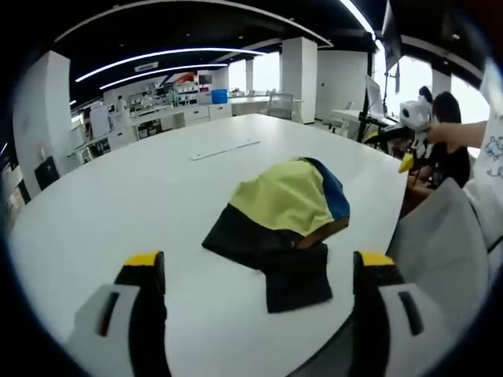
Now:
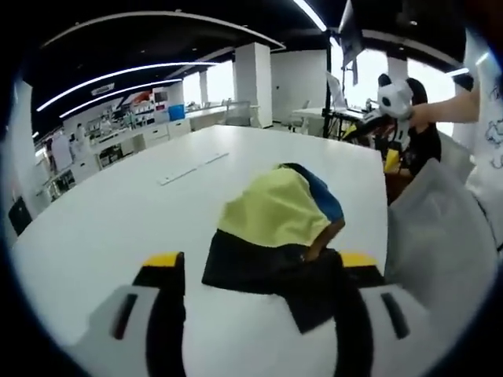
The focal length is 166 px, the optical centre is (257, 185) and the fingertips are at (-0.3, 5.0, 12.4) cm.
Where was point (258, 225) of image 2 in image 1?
[263, 207]
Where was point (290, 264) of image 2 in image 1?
[280, 247]
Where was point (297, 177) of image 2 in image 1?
[310, 172]
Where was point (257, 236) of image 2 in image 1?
[260, 217]
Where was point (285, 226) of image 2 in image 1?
[288, 213]
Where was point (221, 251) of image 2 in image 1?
[226, 223]
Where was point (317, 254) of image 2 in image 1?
[309, 245]
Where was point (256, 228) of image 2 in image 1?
[261, 209]
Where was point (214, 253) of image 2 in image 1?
[220, 223]
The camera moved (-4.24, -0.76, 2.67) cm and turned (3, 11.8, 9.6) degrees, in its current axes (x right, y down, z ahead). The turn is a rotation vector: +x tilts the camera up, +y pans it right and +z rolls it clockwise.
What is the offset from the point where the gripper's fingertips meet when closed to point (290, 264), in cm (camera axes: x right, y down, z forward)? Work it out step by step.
In image 1: (280, 247)
Lens distortion: small
Corrected for the turn = (280, 247) rotated by (-3, -11.8, -9.6) degrees = (257, 254)
Shift in x = 257 - 290 = -33 px
Pixels from centre = 257 - 257 = 0 px
Depth = (focal length · move right - pixels from centre · move ahead) / shift = (166 · (-4.24) - 0 · 2.67) / (-33) = (-703.84 - 0) / (-33) = -703.84 / (-33) = 21.3 cm
Right of the camera ≈ 4.7 cm
Down from the camera ≈ 11.3 cm
Offset = (right, down, depth) - fingertips = (4.7, 11.3, 21.3) - (-0.3, 5.0, 12.4) = (5.0, 6.3, 8.9) cm
Between the fingers? no
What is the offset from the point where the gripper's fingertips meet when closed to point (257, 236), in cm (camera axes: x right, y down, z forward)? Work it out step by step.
In image 1: (260, 217)
Lens distortion: small
Corrected for the turn = (260, 217) rotated by (-3, -11.8, -9.6) degrees = (232, 229)
Shift in x = 232 - 257 = -25 px
Pixels from centre = 232 - 257 = -25 px
Depth = (focal length · move right - pixels from centre · move ahead) / shift = (166 · (-4.24) - (-25) · 2.67) / (-25) = (-703.84 - (-66.75)) / (-25) = -637.09 / (-25) = 25.5 cm
Right of the camera ≈ -0.1 cm
Down from the camera ≈ 8.2 cm
Offset = (right, down, depth) - fingertips = (-0.1, 8.2, 25.5) - (-0.3, 5.0, 12.4) = (0.2, 3.2, 13.1) cm
Between the fingers? no
